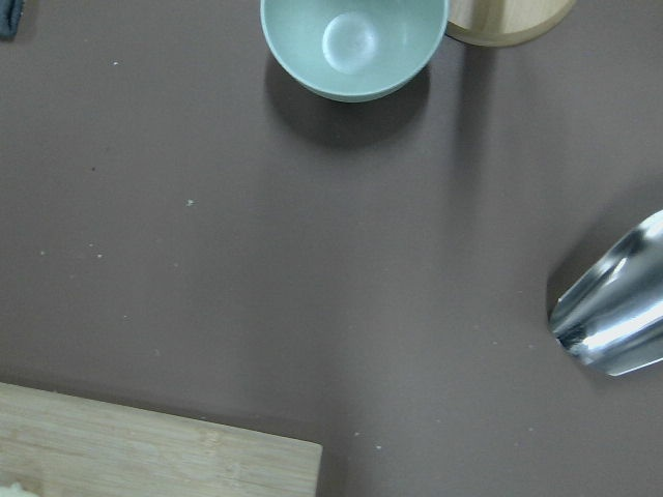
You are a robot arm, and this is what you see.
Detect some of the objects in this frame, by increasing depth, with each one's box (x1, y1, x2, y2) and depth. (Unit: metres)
shiny metal scoop: [550, 211, 663, 376], 0.334 m
wooden cutting board: [0, 383, 321, 497], 0.365 m
light green bowl: [261, 0, 449, 103], 0.382 m

